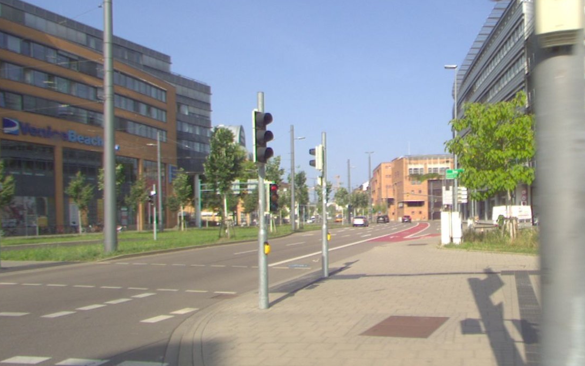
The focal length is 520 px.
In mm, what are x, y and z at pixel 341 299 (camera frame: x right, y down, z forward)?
(870, 1976, 9147)

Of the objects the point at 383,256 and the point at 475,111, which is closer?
the point at 383,256

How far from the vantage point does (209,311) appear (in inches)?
353

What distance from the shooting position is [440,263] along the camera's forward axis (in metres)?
14.2

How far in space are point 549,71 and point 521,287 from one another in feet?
25.5

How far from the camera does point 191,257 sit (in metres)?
19.7

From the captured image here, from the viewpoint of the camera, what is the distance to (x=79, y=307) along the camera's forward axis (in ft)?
31.4

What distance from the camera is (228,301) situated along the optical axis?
32.0 ft

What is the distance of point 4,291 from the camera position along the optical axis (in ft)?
38.1

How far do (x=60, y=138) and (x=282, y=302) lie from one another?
6811 cm

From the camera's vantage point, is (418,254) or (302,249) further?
(302,249)

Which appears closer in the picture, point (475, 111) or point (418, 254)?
point (418, 254)

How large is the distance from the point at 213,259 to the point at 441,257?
779cm

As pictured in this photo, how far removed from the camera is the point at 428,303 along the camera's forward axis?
26.5ft

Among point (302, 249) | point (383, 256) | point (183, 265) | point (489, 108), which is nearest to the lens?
point (183, 265)

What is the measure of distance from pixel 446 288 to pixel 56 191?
6833 centimetres

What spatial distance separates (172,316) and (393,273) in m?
5.91

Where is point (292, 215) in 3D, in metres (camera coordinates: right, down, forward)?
(0.11, 3.01, 50.55)

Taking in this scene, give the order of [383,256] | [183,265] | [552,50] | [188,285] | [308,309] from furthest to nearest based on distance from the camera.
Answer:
[383,256], [183,265], [188,285], [308,309], [552,50]

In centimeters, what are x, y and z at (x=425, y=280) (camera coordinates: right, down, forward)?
(283, 200, 1083)

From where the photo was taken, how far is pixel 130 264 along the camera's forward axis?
17.4m

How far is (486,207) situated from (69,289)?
66.1m

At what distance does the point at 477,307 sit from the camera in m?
7.51
